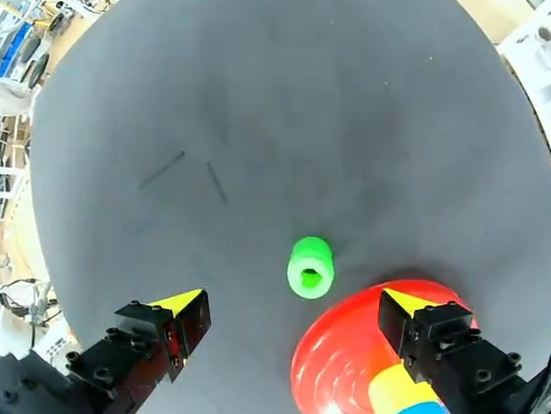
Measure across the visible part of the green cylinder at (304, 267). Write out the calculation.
Real span: about 2.3 cm
Endpoints: (287, 267), (333, 267)
Span in the image = 333 - 287 = 46 px
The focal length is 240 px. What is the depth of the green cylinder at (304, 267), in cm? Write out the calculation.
Depth = focal length * real span / span in the image = 240 * 2.3 / 46 = 12.0 cm
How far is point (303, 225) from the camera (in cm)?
16.7
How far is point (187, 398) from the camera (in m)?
0.180
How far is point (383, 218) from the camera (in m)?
0.164
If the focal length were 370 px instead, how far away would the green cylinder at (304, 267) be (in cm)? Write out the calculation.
Depth = focal length * real span / span in the image = 370 * 2.3 / 46 = 18.5 cm
